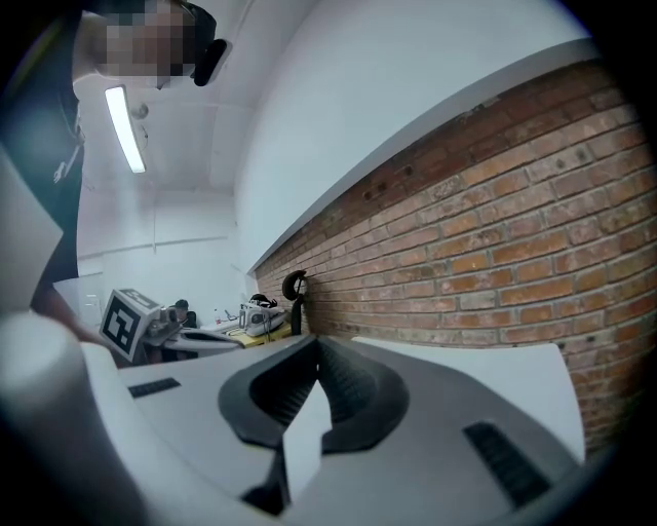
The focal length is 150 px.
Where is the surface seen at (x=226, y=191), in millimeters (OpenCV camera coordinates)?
(-1746, -1201, 2261)

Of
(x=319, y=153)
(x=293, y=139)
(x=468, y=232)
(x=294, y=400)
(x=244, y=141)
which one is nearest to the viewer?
(x=294, y=400)

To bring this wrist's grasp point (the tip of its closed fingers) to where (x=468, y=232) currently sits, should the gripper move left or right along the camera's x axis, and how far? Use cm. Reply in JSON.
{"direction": "right", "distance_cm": 39.4}

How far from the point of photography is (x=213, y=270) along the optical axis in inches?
76.64

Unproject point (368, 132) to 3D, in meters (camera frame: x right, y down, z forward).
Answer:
(0.122, -0.398, 0.390)

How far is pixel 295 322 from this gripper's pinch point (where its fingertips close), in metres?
0.648

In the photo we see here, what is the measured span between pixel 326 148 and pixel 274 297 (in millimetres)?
1499

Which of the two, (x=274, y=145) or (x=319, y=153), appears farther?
(x=274, y=145)

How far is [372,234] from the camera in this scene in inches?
23.70

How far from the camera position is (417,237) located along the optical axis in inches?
18.25

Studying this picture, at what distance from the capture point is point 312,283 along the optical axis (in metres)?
0.990

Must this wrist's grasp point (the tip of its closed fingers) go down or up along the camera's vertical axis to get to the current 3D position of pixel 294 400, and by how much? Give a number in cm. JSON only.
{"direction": "down", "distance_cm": 3.1}

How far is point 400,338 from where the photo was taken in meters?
0.540

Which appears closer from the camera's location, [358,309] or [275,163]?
[358,309]

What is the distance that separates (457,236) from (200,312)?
2619mm

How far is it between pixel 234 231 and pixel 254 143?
55.51 inches

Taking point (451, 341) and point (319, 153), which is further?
point (319, 153)

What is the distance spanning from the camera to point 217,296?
75.19 inches

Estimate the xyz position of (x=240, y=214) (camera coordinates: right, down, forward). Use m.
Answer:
(-1.223, -0.664, 1.963)

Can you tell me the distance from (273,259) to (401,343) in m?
1.320

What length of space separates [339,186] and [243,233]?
1.777 meters

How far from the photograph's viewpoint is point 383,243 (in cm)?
56.8

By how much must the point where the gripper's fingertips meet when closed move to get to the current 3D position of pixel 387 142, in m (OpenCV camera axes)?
(0.174, -0.392, 0.256)

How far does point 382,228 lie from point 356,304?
36.5 centimetres

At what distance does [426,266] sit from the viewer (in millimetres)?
451

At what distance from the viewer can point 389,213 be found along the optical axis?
0.528m

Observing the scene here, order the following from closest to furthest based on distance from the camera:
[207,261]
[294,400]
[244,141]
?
[294,400] → [244,141] → [207,261]
